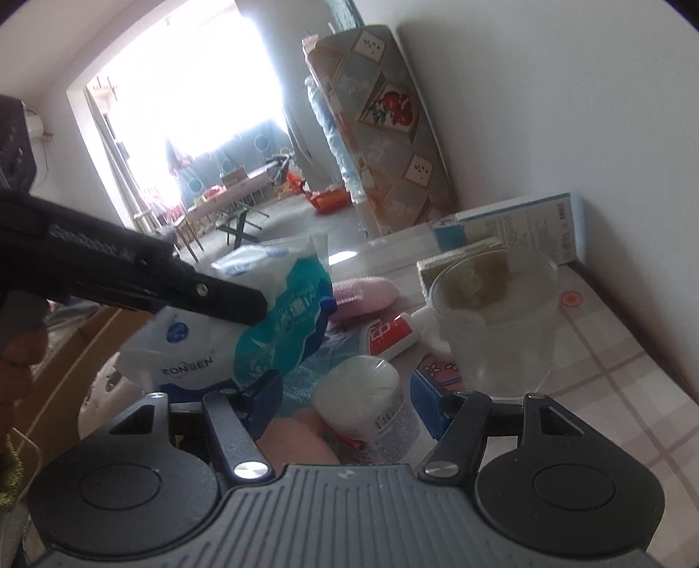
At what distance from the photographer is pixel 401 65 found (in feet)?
1.76

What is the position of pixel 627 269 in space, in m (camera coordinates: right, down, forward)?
(0.210, -0.022, 0.178)

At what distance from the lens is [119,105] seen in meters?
2.69

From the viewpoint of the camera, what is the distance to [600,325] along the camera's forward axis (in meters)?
0.18

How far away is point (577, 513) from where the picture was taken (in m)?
0.04

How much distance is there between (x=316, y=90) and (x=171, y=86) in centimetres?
330.7

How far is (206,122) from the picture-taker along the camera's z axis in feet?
10.09

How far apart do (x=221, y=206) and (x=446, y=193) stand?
2.17 metres

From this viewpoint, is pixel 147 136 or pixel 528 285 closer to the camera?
pixel 528 285

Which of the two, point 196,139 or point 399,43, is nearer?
point 399,43

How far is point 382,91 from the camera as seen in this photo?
0.54 metres

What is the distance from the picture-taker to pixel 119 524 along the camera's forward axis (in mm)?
33

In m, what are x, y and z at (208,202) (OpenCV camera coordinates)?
(-1.110, -0.756, 2.355)

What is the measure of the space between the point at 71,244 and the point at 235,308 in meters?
0.08

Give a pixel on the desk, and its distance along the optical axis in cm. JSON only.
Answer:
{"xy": [612, 371], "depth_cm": 15.1}

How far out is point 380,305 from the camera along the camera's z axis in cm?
29.5

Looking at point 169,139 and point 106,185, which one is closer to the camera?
point 106,185

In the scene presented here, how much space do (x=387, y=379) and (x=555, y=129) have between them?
0.819 ft
